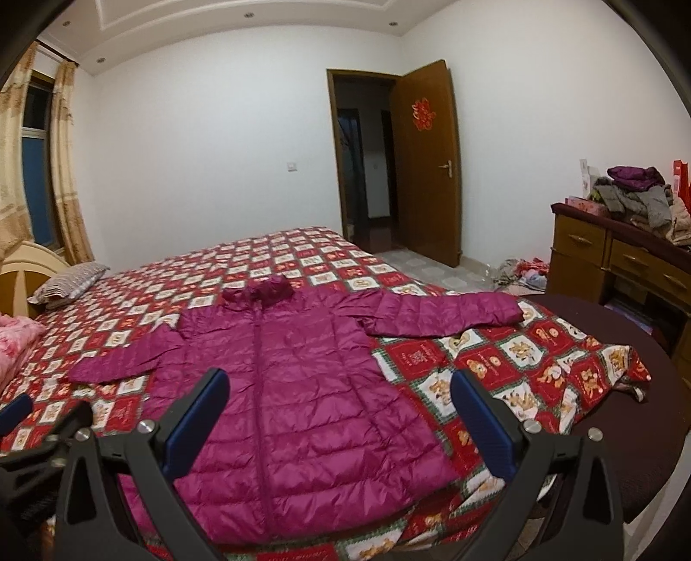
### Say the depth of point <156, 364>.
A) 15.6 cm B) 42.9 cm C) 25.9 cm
B

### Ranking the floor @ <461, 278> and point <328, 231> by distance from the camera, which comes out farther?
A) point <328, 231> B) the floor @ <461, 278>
B

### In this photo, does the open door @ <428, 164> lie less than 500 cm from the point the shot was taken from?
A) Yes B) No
A

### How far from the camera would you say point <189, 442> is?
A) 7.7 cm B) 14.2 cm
A

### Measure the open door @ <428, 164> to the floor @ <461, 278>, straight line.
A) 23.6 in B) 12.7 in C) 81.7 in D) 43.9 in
D

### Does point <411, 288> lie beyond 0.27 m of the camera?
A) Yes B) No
A

